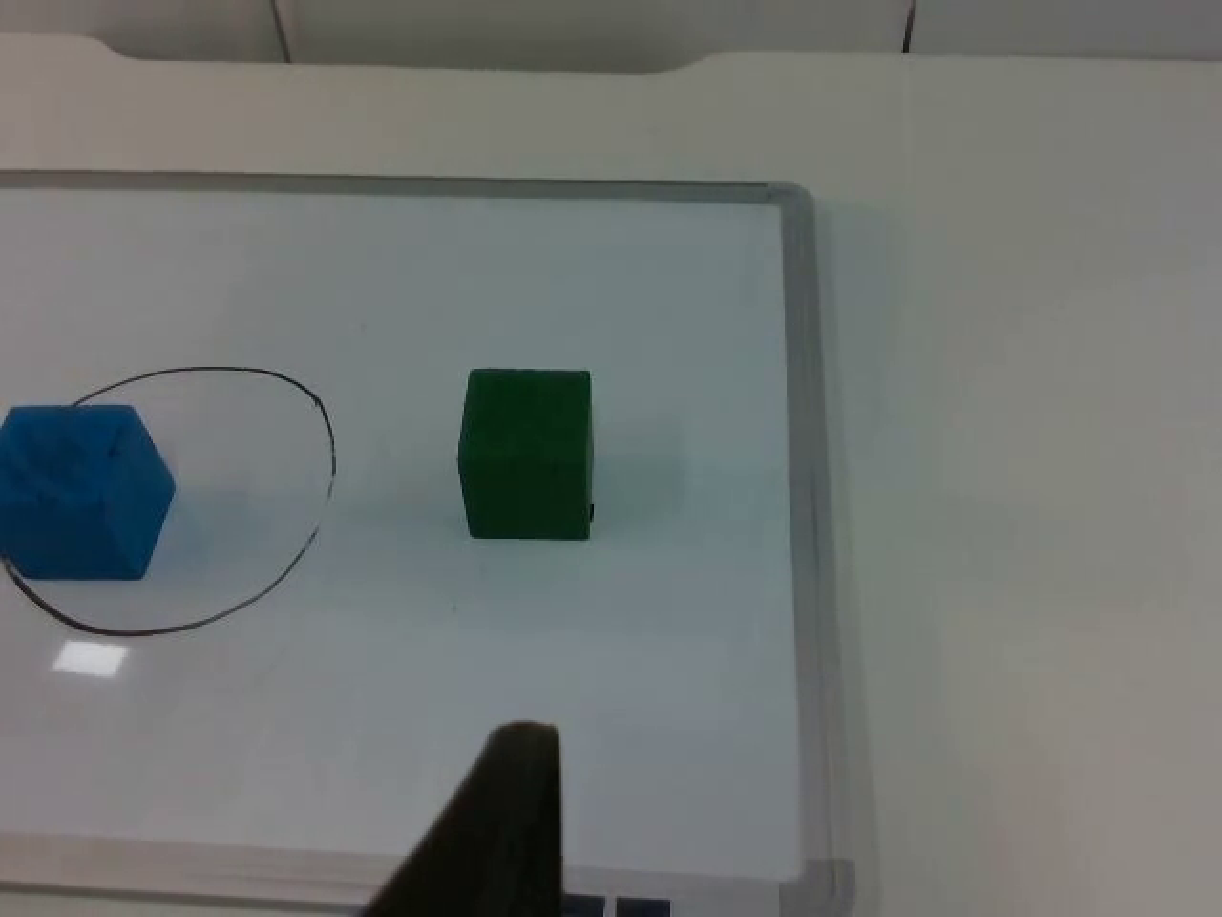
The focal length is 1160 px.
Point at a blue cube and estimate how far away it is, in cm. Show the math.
Location: (86, 482)
Endpoints: (87, 405), (87, 579)
Span in the image = 579 − 405 = 174 px
Physical span ≈ 6.8 cm
Depth = focal length × physical span / span in the image = 1160 × 6.8 / 174 = 45.3 cm
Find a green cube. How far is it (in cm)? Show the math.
Location: (527, 430)
Endpoints: (524, 536), (527, 370)
Span in the image = √((527 − 524)² + (536 − 370)²) = 166 px
Physical span ≈ 6.6 cm
Depth = focal length × physical span / span in the image = 1160 × 6.6 / 166 = 46.1 cm
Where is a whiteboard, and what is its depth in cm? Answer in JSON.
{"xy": [316, 721], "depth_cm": 42.2}
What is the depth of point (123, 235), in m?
0.61
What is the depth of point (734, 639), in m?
0.44
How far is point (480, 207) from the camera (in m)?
0.61
